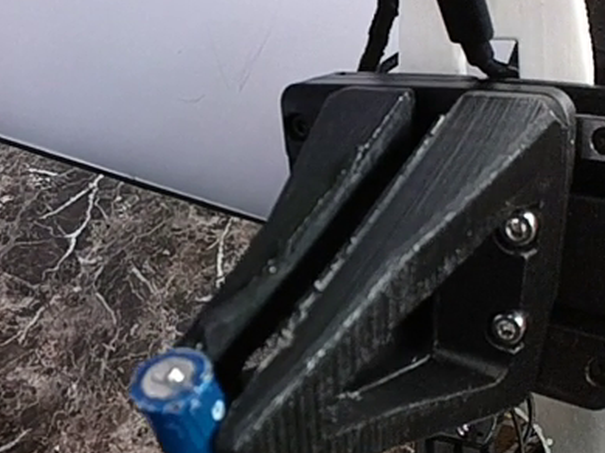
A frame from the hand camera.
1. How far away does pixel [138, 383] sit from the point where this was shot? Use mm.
About 60 mm.
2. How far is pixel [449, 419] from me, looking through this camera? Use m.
About 0.092 m.
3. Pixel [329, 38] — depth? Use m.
About 0.590 m.
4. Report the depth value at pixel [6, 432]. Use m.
About 0.342 m.
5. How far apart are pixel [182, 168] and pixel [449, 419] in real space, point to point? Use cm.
About 65.9 cm.
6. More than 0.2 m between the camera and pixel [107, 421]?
Yes.
